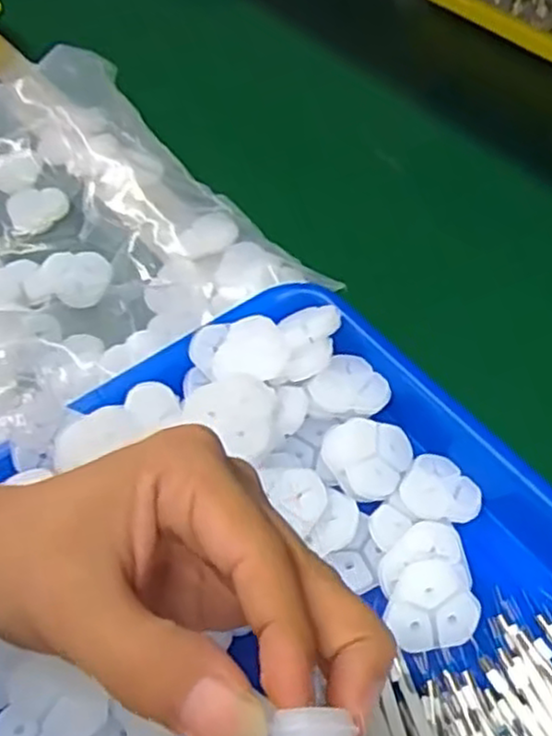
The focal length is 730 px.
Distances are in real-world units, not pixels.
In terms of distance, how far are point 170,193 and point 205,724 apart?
0.384 metres

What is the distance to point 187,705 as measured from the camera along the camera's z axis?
172mm

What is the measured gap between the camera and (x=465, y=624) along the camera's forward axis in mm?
278

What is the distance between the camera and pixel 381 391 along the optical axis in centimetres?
34.5

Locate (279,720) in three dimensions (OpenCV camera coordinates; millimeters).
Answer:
(2, 84, 170)

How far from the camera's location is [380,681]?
7.26 inches

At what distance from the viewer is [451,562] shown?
28.6cm

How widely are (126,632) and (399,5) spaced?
122.7 centimetres

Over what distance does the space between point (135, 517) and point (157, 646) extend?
4.1cm

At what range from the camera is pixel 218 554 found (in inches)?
7.71

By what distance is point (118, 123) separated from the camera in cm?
52.8

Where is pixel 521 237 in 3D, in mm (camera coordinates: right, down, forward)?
(211, -108, 602)

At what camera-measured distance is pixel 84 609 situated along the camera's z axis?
0.609 feet

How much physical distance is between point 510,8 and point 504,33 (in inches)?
1.28

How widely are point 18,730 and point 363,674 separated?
0.547 feet

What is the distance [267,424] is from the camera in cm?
32.6

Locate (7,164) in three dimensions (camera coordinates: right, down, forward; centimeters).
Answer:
(-16.5, -12.8, 52.1)

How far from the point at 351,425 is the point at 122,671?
17.4cm
